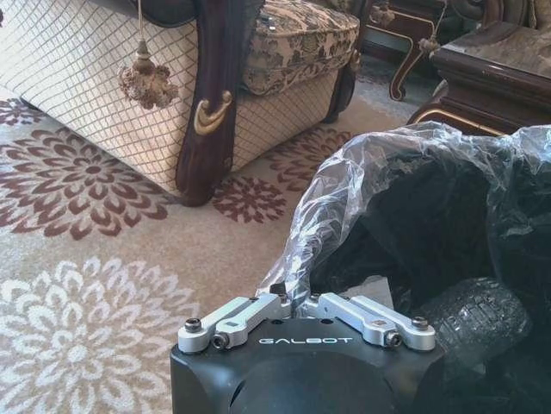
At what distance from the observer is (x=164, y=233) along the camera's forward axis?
83.8cm

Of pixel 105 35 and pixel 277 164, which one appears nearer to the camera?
pixel 105 35

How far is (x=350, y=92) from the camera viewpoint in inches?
56.79

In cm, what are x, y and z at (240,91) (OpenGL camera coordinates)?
(-9.0, 30.2, -85.2)

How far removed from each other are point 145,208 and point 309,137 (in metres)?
0.727

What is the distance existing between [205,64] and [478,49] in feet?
1.702

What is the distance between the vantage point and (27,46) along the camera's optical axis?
95.2cm

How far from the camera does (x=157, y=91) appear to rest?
1.876 feet

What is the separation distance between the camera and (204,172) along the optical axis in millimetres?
853

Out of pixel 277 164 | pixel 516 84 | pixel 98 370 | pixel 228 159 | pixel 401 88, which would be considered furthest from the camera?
pixel 401 88

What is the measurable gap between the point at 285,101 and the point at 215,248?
1.687 feet

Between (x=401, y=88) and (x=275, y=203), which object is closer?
(x=275, y=203)

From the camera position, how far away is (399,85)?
1.837m

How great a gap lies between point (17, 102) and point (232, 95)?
915 mm

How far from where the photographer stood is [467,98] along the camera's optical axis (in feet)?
1.925

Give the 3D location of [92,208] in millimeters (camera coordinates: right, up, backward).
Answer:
(-470, 9, -862)

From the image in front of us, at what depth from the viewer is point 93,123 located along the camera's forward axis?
2.938ft
